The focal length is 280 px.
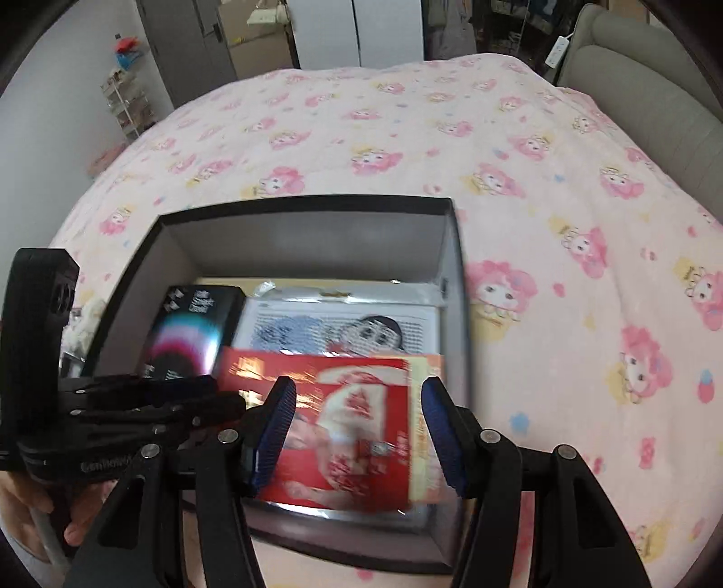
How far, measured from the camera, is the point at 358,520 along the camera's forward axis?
5.92 inches

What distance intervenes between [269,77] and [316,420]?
3.694 ft

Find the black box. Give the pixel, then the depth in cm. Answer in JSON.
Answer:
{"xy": [307, 204], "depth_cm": 21.6}

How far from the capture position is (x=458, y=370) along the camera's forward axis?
15.2 cm

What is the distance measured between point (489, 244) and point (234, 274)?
28.4 cm

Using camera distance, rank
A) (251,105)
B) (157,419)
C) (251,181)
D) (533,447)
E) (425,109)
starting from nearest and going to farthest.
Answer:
(157,419) → (533,447) → (251,181) → (425,109) → (251,105)

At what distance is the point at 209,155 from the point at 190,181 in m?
0.101

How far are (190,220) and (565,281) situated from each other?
39.9 centimetres

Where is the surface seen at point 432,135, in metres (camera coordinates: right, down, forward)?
(0.136, -0.315, 0.421)

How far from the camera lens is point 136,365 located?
213 mm

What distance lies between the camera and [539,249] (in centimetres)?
26.6

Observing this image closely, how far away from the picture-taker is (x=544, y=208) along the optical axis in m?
0.296

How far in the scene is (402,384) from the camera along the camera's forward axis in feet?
0.612

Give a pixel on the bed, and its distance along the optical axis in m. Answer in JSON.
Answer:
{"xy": [565, 226], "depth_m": 0.274}

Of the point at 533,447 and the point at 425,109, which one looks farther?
the point at 425,109

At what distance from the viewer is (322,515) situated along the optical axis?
15.5cm

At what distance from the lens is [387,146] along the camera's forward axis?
411 millimetres

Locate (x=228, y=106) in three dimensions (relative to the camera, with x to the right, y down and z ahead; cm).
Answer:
(-42.8, -67.1, 66.8)

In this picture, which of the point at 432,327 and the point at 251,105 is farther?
the point at 251,105
